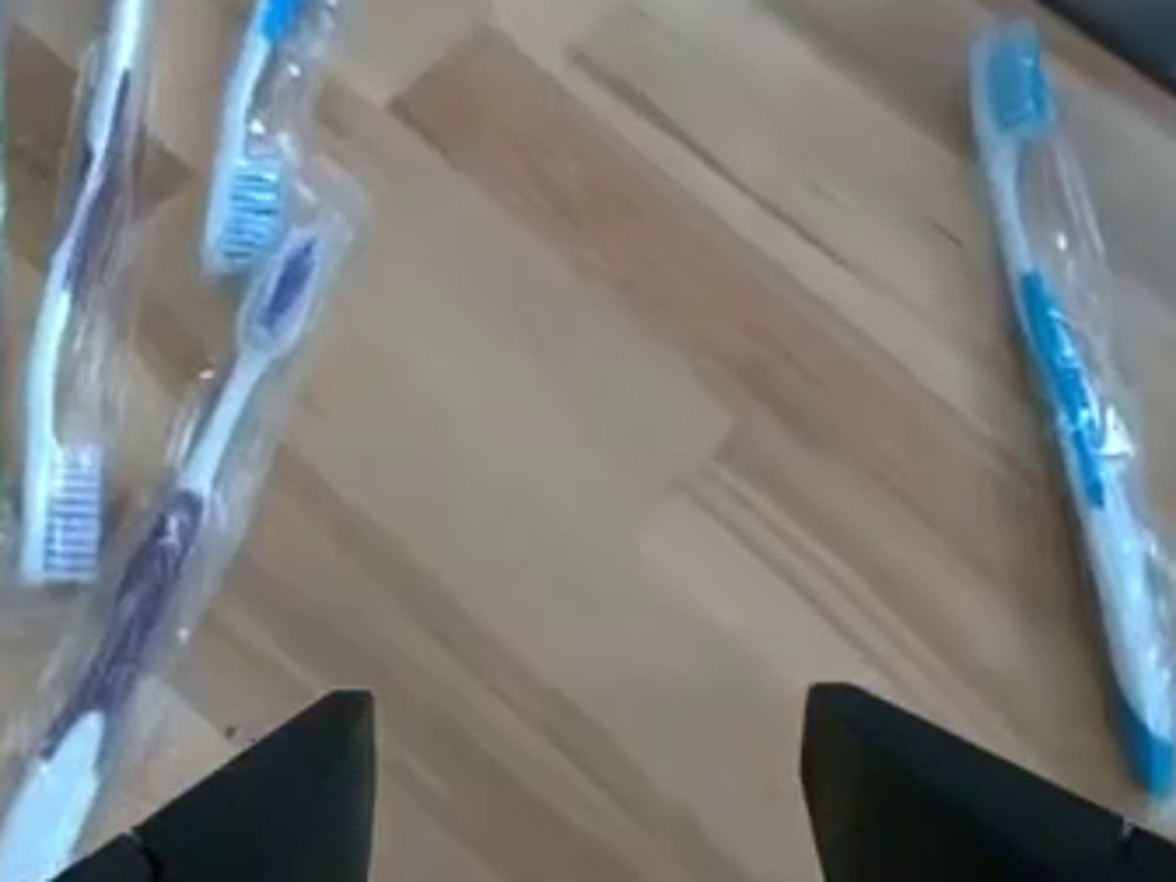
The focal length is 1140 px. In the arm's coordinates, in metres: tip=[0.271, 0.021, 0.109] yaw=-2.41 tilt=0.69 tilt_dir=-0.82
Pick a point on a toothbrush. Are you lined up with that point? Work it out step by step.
Toothbrush: pixel (1013, 96)
Going straight down, the gripper lands at: (564, 822)
Offset right in the image ≈ 0.110 m
Offset up in the image ≈ 0.171 m
Image right, in the arm's axes = (cos(yaw), sin(yaw)) = (cos(-2.41), sin(-2.41)) = (-0.744, -0.668)
Image up, in the arm's axes = (-sin(yaw), cos(yaw)) = (0.668, -0.744)
Move = offset right · image right + offset up · image up = 0.110 · (-0.744, -0.668) + 0.171 · (0.668, -0.744) = (0.032, -0.201) m
New position = tip + move = (0.271, 0.021) + (0.032, -0.201) = (0.303, -0.180) m
Length of the move = √(0.032² + (-0.201)²) = 0.204 m
Lined up (within 0.02 m)? 0.204 ≥ 0.02, so no
